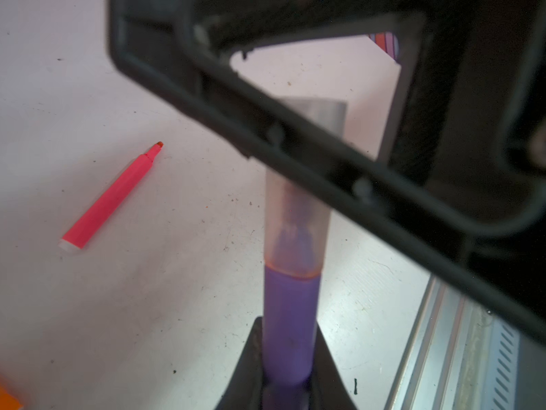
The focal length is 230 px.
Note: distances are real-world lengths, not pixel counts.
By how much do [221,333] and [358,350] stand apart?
136 mm

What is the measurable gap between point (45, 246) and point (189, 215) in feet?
0.358

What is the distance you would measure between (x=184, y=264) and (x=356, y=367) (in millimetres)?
188

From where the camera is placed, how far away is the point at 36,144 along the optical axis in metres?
0.222

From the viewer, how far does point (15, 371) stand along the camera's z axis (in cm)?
16.1

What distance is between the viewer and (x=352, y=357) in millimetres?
223

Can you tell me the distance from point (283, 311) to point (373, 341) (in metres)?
0.227

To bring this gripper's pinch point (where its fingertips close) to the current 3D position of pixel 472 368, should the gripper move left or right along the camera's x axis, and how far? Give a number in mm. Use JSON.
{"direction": "right", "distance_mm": 222}

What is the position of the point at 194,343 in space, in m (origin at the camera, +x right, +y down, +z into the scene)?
(-0.064, 0.106, 0.193)

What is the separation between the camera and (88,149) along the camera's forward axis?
0.766 ft

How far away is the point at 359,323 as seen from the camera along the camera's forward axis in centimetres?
23.9

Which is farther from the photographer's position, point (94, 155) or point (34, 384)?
point (94, 155)

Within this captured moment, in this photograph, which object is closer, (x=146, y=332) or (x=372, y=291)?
(x=146, y=332)

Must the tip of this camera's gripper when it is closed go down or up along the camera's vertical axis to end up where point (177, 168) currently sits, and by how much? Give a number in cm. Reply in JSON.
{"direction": "up", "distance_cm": 8.6}

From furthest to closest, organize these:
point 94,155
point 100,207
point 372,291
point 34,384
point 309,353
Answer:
point 372,291
point 94,155
point 100,207
point 34,384
point 309,353

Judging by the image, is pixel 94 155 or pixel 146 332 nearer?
pixel 146 332

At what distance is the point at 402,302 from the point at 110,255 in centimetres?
30.3

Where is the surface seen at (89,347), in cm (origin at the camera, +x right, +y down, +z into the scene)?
(-13.3, 9.7, 17.5)

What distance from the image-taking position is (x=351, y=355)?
0.223 metres

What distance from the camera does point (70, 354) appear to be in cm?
17.1

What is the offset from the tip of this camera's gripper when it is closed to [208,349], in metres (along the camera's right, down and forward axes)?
(-0.056, 0.062, 0.099)

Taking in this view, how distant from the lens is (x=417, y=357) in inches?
9.53

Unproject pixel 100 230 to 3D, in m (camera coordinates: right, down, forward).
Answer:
(-0.149, 0.020, 0.207)

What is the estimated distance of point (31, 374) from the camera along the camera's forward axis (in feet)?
0.531

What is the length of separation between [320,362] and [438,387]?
0.271 meters

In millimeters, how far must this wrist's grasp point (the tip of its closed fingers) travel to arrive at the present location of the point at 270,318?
37

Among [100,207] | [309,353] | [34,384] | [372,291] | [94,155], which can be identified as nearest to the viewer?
[309,353]
